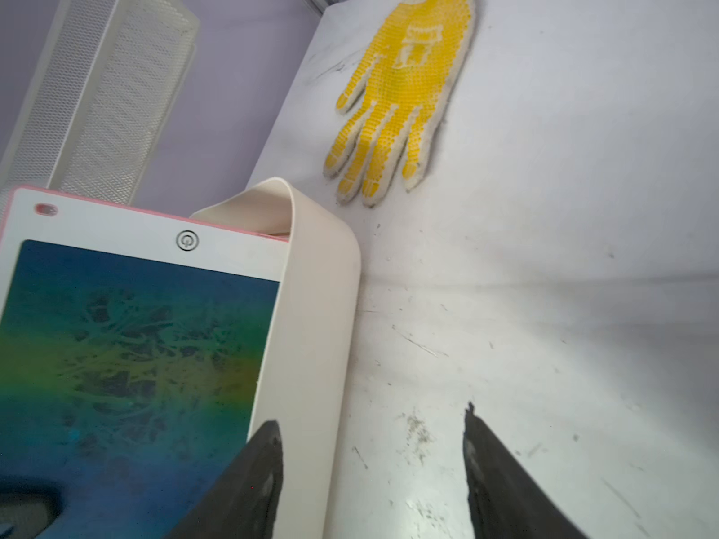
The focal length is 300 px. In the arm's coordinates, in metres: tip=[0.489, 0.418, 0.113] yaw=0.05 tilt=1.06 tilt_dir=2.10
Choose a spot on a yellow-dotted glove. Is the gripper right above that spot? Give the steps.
Yellow-dotted glove: pixel (407, 70)
Spot straight below the gripper: (481, 427)
Offset right in the image ~ -0.018 m
Offset up in the image ~ 0.259 m
Image right, in the arm's axes = (cos(yaw), sin(yaw)) = (cos(0.05), sin(0.05)) = (0.999, 0.050)
Image up, in the arm's axes = (-sin(yaw), cos(yaw)) = (-0.050, 0.999)
Move = offset right * image right + offset up * image up = -0.018 * (0.999, 0.050) + 0.259 * (-0.050, 0.999) = (-0.031, 0.258) m
New position = tip + move = (0.489, 0.418) + (-0.031, 0.258) = (0.458, 0.676) m
Distance to move = sqrt((-0.031)**2 + 0.258**2) = 0.260 m
Lined up (within 0.02 m)? 0.260 >= 0.02, so no
